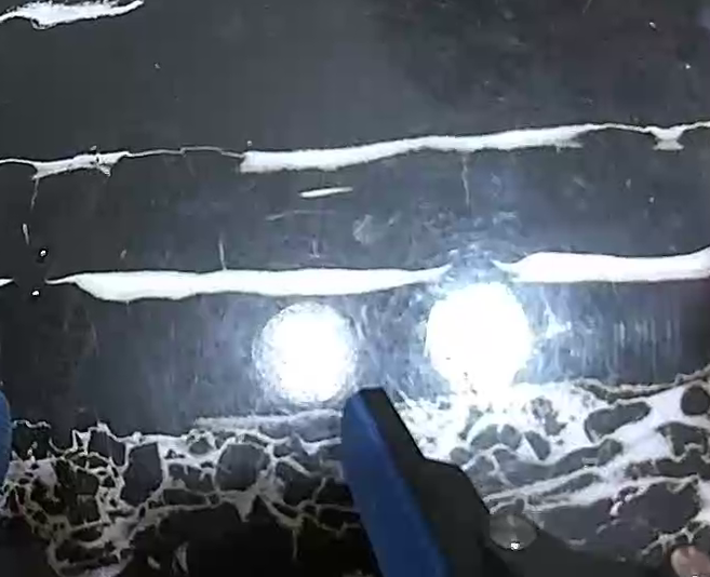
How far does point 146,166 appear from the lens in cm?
15.6

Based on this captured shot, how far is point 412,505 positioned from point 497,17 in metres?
0.132

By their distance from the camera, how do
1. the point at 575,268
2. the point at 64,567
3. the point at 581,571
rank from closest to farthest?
the point at 581,571, the point at 64,567, the point at 575,268

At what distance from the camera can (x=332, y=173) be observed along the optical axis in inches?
6.15

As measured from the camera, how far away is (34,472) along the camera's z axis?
0.137m

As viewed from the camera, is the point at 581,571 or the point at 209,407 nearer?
the point at 581,571

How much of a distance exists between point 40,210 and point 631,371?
150 mm

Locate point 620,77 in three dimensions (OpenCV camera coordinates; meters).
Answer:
(0.075, -0.054, 0.165)

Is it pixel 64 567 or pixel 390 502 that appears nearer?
pixel 390 502

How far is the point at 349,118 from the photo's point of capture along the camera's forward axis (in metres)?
0.160

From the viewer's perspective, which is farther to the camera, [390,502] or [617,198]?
[617,198]

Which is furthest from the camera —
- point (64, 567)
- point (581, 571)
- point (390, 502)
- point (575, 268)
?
point (575, 268)

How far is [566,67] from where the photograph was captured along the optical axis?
0.165 metres

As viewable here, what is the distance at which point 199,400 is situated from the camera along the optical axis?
0.143m

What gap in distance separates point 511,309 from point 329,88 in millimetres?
70

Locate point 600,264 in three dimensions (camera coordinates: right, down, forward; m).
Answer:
(0.060, -0.004, 0.153)

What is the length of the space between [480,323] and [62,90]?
12.3cm

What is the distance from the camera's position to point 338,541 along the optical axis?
137 millimetres

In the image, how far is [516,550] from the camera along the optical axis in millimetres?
81

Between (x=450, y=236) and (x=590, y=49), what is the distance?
6.9cm

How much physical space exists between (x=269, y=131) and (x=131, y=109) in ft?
0.121

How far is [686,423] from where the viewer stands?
145 mm

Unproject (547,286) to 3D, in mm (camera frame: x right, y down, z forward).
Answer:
(45, 0, 151)
